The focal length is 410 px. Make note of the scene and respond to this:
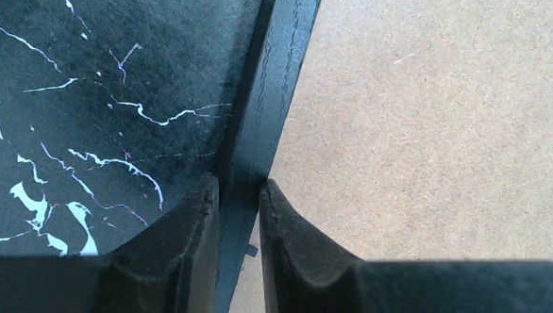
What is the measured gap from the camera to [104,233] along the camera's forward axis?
153 mm

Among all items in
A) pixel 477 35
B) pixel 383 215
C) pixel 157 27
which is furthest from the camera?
pixel 383 215

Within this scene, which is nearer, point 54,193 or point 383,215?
point 54,193

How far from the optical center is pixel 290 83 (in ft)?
0.47

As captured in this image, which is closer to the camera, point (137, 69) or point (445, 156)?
point (137, 69)

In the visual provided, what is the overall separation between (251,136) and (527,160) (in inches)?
4.99

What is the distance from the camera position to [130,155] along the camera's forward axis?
14.4cm

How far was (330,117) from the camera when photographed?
6.08 inches

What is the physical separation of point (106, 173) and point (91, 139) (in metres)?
0.01

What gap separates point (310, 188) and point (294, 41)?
0.191 feet

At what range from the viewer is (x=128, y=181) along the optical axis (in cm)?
14.8

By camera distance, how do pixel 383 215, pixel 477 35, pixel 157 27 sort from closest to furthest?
pixel 157 27
pixel 477 35
pixel 383 215

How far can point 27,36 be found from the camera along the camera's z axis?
0.396ft

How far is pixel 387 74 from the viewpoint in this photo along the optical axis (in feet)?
0.51

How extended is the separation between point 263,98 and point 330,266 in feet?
0.26

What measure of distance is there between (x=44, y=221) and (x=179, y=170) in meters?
0.05

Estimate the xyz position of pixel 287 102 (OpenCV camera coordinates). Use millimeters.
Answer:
(4, -19, 146)

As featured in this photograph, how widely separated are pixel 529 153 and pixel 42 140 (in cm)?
19.8

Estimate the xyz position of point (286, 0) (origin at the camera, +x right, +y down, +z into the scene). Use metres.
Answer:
(0.003, -0.051, 0.131)

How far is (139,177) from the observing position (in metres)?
0.15

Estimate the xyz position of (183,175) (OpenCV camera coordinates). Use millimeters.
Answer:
(-35, 7, 153)

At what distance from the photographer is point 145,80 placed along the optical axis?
136mm

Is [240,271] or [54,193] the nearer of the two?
[54,193]
